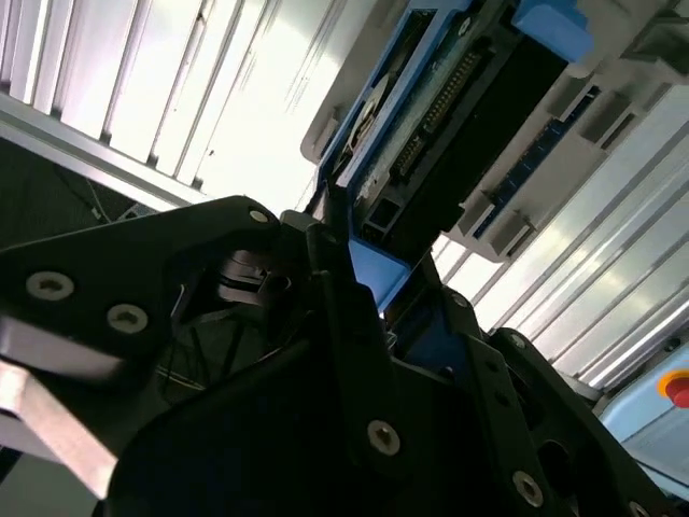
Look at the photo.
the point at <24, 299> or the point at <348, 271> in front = point at <24, 299>
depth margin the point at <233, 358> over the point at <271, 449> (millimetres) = 1300
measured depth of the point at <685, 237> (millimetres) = 372
